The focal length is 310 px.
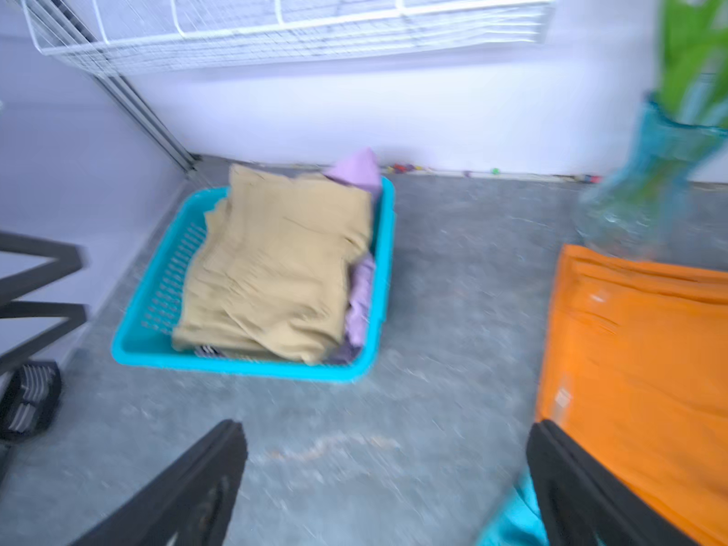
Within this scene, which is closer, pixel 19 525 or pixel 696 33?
pixel 696 33

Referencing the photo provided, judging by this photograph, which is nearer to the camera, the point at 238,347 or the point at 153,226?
the point at 238,347

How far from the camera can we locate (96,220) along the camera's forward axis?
1.995 feet

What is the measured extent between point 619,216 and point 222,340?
52.6 cm

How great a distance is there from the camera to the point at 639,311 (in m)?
0.340

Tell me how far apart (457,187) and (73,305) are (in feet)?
1.644

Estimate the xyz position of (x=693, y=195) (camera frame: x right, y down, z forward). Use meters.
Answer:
(0.478, -0.104, 0.417)

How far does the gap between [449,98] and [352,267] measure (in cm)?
27.4

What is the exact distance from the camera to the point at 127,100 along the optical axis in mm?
606

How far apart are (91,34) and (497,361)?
2.645 ft

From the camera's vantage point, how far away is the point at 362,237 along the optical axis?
0.382m

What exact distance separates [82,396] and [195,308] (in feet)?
0.856

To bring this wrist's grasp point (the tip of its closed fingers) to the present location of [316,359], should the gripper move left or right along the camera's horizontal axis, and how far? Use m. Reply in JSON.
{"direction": "left", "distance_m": 0.061}

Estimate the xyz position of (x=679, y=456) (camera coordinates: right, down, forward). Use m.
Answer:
(0.297, 0.161, 0.274)

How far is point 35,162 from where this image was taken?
523 mm

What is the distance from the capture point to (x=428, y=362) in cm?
39.9

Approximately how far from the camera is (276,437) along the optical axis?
405 millimetres

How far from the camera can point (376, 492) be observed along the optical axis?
35.0 cm

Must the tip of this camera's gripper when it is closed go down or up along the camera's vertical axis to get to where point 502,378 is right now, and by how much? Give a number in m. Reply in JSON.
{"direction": "down", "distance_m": 0.071}

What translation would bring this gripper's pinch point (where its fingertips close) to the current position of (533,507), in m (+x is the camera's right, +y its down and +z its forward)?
(0.149, 0.154, 0.185)

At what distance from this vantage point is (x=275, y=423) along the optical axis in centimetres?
41.4

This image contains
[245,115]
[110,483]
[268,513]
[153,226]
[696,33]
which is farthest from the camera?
[153,226]

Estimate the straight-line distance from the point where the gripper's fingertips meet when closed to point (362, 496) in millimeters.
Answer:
317

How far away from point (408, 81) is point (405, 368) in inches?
14.86

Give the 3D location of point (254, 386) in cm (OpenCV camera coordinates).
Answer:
(-15.5, 15.0, 44.6)

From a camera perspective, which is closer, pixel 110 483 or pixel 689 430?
pixel 689 430

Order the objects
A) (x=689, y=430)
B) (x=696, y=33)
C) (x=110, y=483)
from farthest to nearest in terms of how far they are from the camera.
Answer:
(x=110, y=483) > (x=689, y=430) > (x=696, y=33)
